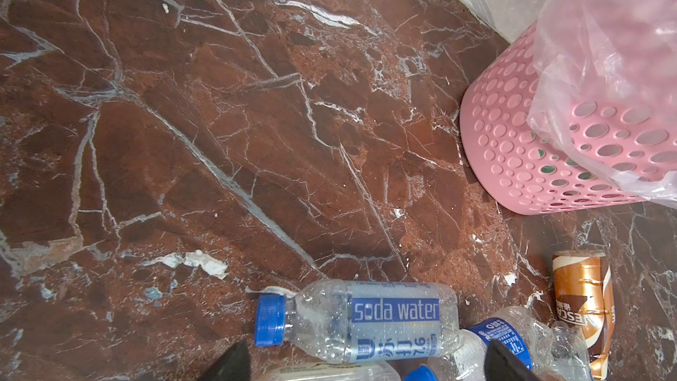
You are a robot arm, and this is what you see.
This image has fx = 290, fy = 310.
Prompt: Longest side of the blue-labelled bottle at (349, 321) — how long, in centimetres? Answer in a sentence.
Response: Based on the photo, the length of the blue-labelled bottle at (349, 321) is estimated at 15.7 centimetres.

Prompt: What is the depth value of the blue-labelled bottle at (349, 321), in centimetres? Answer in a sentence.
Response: In this image, the depth of the blue-labelled bottle at (349, 321) is roughly 20.5 centimetres.

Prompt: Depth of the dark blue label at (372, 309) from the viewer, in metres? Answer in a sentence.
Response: From the viewpoint of this photo, the dark blue label at (372, 309) is 0.213 metres away.

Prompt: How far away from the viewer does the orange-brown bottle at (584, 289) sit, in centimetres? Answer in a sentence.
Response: Along the camera's viewing axis, the orange-brown bottle at (584, 289) is 33.8 centimetres out.

